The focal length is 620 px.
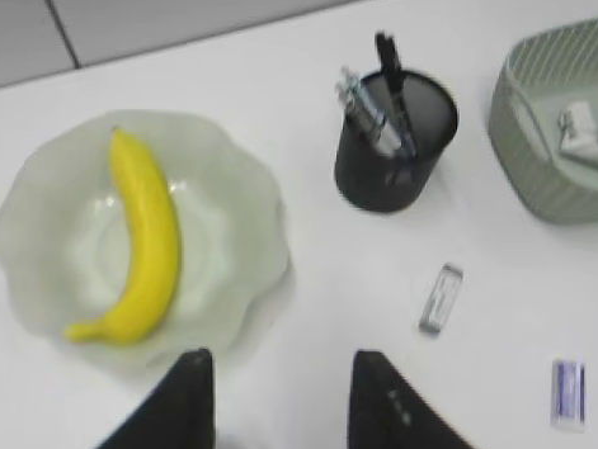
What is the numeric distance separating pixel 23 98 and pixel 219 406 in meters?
0.324

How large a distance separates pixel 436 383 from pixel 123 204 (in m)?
0.275

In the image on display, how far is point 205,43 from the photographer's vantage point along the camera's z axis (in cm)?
58.3

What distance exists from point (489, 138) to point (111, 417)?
0.390 meters

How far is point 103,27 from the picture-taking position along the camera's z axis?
0.542 m

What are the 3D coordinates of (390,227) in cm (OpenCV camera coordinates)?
(7.6, 0.3, 52.2)

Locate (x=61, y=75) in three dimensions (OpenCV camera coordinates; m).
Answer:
(-0.217, -0.136, 0.563)

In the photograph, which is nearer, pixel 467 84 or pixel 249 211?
pixel 249 211

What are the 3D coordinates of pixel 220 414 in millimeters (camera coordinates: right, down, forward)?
(-58, 140, 459)

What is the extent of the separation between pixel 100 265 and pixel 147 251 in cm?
5.8

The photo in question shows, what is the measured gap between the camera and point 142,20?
1.816ft

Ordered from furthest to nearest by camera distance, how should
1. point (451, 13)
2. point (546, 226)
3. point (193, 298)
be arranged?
point (451, 13)
point (546, 226)
point (193, 298)

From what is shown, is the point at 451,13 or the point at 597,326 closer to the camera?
the point at 597,326

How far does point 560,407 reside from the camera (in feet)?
1.553

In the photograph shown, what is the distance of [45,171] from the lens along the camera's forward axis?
18.75 inches

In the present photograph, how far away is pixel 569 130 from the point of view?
549mm

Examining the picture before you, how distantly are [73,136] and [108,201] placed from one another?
0.203 ft

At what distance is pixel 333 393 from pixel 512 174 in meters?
0.230

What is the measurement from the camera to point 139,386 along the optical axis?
0.464m

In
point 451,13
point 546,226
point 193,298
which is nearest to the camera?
point 193,298

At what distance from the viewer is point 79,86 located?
55.9 cm

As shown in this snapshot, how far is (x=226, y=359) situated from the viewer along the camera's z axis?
474 millimetres
